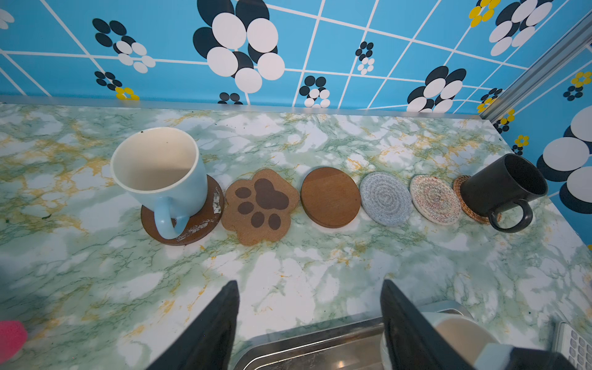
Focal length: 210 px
**How far past the fingertips, in the pointing direction, is the paw coaster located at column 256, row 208, in m?**
0.220

**By how much, and which way, is the mug off to the side of the gripper, in m? Count right as positive.**
-0.200

**How should I move, left or right, to get my gripper in line with the paw coaster?**
left

**I need the approach-axis distance from the fingertips to the mug. [m]**
0.191

